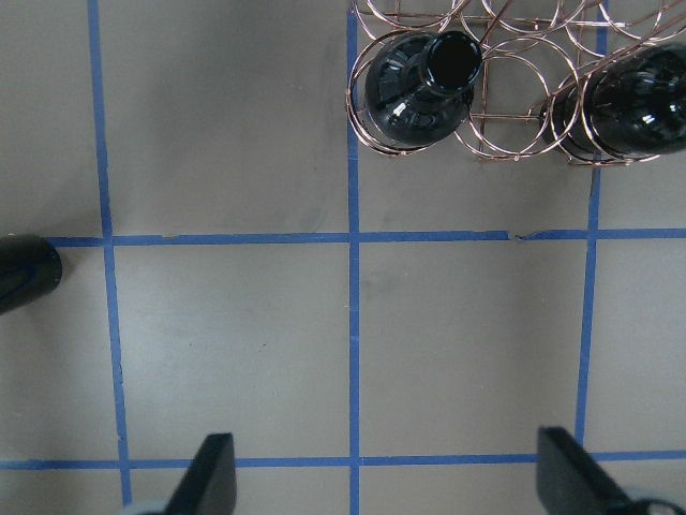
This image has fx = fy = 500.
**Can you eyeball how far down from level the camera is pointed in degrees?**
about 81°

